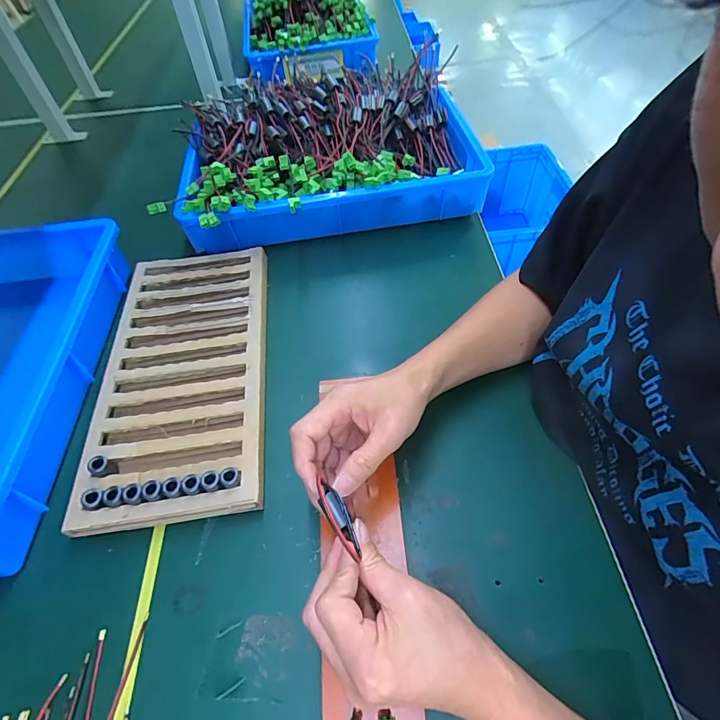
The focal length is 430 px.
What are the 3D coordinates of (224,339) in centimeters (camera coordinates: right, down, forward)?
(-15.6, -2.3, 48.9)

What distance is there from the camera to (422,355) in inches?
15.62

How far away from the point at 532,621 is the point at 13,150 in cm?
119.0

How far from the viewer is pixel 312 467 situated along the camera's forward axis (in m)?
0.320

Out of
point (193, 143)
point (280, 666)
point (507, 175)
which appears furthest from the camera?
point (507, 175)

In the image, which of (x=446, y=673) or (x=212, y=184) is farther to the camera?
(x=212, y=184)

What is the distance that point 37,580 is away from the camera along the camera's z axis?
36.8 cm

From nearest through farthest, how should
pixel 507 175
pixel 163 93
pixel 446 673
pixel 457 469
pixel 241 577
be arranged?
pixel 446 673, pixel 241 577, pixel 457 469, pixel 163 93, pixel 507 175

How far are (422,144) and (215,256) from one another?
0.362 metres

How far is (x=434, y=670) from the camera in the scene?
25.0 centimetres

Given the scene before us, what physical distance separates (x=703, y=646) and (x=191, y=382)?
482 mm

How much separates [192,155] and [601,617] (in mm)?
719

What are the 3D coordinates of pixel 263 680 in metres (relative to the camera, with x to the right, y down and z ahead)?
(-0.073, 0.240, 0.319)

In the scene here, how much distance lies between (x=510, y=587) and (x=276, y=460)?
23.2cm

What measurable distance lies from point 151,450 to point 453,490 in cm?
29.3

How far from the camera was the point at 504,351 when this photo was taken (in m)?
0.426

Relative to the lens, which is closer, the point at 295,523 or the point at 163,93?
the point at 295,523

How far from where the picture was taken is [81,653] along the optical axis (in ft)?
1.100

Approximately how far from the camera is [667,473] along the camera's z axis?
0.272m

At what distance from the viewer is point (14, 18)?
167.8 cm

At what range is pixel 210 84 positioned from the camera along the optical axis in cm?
86.3

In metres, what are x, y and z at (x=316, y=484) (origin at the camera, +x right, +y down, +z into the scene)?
(-0.032, 0.093, 0.315)

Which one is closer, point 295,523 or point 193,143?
point 295,523
